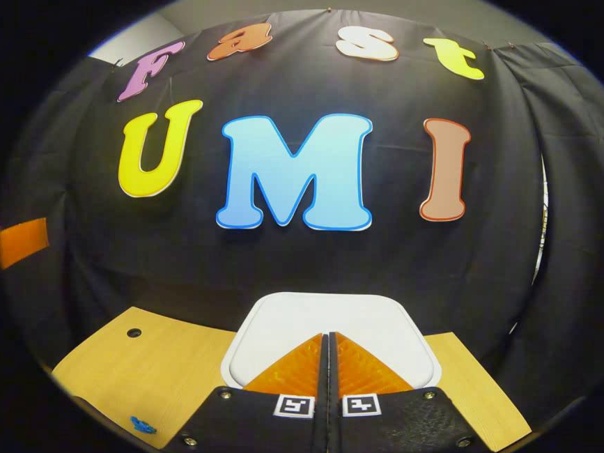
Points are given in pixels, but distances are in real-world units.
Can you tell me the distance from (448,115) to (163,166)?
74.5 cm

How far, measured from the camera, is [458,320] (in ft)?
1.641

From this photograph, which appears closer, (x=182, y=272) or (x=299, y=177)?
(x=299, y=177)

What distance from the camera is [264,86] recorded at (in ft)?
1.486

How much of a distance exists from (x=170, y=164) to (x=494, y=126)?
897 mm

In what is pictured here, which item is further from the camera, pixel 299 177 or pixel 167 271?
pixel 167 271

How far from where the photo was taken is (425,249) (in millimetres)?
477

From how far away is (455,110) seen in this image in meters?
0.415

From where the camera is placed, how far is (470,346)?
1.579ft

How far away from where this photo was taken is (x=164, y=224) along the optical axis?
0.505 metres

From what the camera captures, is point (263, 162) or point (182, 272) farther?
point (182, 272)

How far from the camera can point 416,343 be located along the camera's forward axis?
17.1 cm

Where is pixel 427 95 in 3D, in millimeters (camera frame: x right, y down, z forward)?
(312, -404, 421)

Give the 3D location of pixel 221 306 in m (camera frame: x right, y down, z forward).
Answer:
(-0.218, 0.236, 0.528)

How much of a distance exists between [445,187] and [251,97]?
1.755ft

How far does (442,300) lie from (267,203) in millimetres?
542

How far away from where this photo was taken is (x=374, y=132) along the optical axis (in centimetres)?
44.3

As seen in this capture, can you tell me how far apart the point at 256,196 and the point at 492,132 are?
2.231 feet

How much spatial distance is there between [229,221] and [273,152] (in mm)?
195

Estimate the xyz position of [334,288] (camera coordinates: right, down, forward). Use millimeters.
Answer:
(74, 164, 494)

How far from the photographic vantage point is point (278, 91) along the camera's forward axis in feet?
1.482
